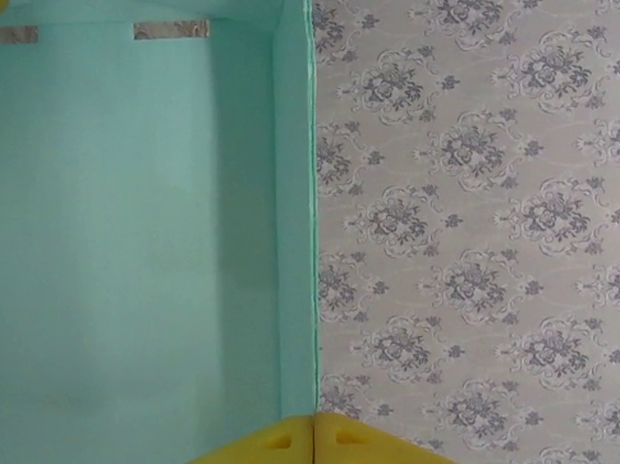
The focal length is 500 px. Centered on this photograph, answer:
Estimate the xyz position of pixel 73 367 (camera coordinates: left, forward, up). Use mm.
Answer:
(62, 129, -36)

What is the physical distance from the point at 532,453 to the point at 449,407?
7.7 cm

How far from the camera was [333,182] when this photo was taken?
44.8 cm

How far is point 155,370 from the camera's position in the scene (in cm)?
12.9

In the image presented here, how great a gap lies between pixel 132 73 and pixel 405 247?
0.34 metres

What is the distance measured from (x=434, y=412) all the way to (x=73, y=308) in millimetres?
383

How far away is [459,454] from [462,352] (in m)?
0.09

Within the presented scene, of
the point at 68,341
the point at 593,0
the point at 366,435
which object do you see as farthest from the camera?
the point at 593,0

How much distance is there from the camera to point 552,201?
401 mm

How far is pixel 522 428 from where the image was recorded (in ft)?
1.38

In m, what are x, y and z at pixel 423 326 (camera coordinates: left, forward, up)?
(-0.100, 0.438, -0.084)

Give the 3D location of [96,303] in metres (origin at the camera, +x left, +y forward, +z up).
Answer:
(0.056, 0.129, -0.019)

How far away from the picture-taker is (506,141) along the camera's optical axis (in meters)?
0.41

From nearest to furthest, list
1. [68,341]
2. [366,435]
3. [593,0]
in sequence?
[366,435] < [68,341] < [593,0]

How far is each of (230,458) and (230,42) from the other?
100 mm

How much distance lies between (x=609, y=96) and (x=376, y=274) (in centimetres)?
22.9

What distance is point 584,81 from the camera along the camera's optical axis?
387 mm

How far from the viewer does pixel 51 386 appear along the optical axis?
0.420 feet

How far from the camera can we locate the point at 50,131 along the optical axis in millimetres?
127

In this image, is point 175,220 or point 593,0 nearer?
point 175,220

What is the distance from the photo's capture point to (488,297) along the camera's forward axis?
421mm

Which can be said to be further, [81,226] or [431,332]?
[431,332]

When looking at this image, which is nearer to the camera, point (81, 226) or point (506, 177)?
point (81, 226)
